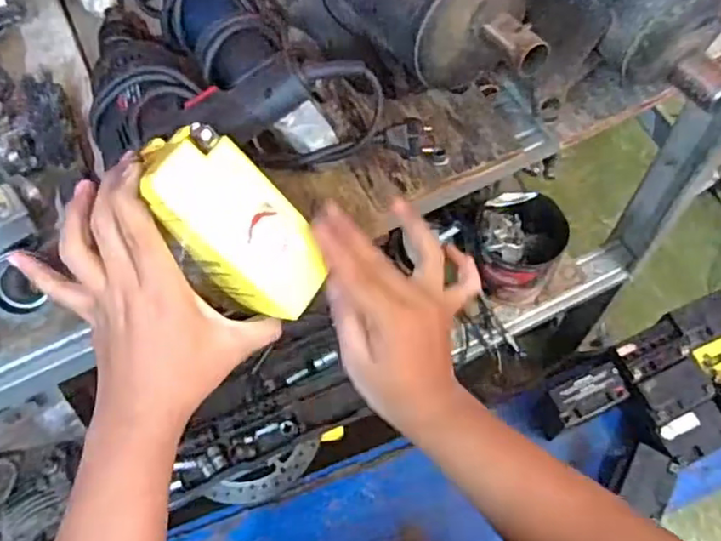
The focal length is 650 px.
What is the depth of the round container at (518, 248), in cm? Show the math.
Edge pixels: (522, 191), (522, 303)
Actual size ~ 19.0 cm
Apparent size = 303 - 191 = 112 px
Depth = focal length * actual size / apparent size = 650 * 19.0 / 112 = 110.3 cm
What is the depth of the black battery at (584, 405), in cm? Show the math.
Edge pixels: (539, 421), (623, 377)
Actual size ~ 15.1 cm
Apparent size = sqrt((623 - 539)**2 + (421 - 377)**2) = 95 px
Depth = focal length * actual size / apparent size = 650 * 15.1 / 95 = 103.3 cm
